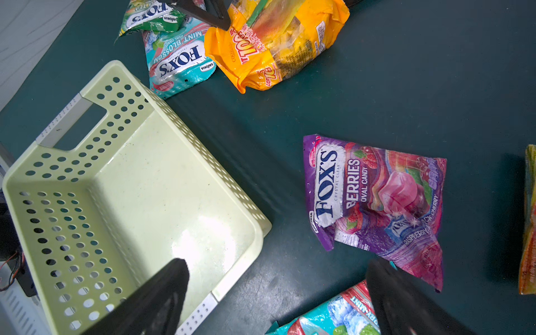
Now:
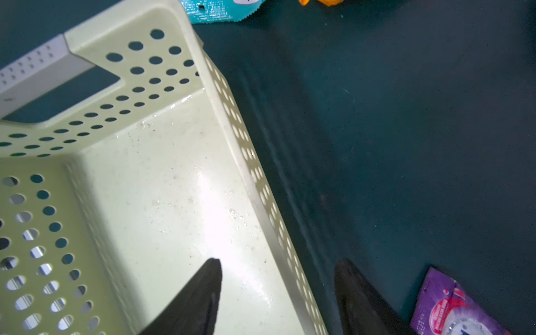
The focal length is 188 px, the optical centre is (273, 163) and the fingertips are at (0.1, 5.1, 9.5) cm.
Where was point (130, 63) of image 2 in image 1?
[109, 99]
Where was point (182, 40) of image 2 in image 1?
[129, 80]
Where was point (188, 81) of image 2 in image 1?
[143, 107]
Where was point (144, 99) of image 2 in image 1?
[122, 124]
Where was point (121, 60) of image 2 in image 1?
[104, 97]
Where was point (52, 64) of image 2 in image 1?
[75, 105]
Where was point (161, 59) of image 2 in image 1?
[123, 94]
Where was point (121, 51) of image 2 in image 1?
[103, 92]
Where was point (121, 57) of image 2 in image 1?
[103, 95]
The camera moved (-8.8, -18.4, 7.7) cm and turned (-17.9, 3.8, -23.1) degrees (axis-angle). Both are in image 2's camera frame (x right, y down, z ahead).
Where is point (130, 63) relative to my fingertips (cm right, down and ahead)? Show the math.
In image 1: (109, 99)
Lens distortion: small
With the camera's turn undone = (109, 99) rotated by (17.9, -3.8, 23.1) degrees = (104, -74)
Shift in y = -74 - 63 = -137 px
Pixels from centre = -74 - 163 = -237 px
Depth = (focal length × move down - pixels from centre × move ahead) / shift = (188 × (-18.4) - (-237) × 7.7) / (-137) = (-3459.2 - (-1824.9)) / (-137) = -1634.3 / (-137) = 11.9 cm
Right of the camera ≈ -9.1 cm
Down from the camera ≈ -6.0 cm
From the fingertips = (right, down, depth) - fingertips = (-9.1, -6.0, 11.9) - (0.1, 5.1, 9.5) = (-9.2, -11.1, 2.4) cm
If I closed now, would that point be between the fingertips? no
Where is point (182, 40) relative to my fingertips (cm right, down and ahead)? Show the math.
In image 1: (129, 80)
Lens distortion: small
With the camera's turn undone = (129, 80) rotated by (17.9, -3.8, 23.1) degrees = (136, -91)
Shift in y = -91 - 40 = -131 px
Pixels from centre = -91 - 163 = -254 px
Depth = (focal length × move down - pixels from centre × move ahead) / shift = (188 × (-18.4) - (-254) × 7.7) / (-131) = (-3459.2 - (-1955.8)) / (-131) = -1503.4 / (-131) = 11.5 cm
Right of the camera ≈ -5.6 cm
Down from the camera ≈ -7.0 cm
From the fingertips = (right, down, depth) - fingertips = (-5.6, -7.0, 11.5) - (0.1, 5.1, 9.5) = (-5.7, -12.1, 2.0) cm
If I closed now, would that point be between the fingertips? no
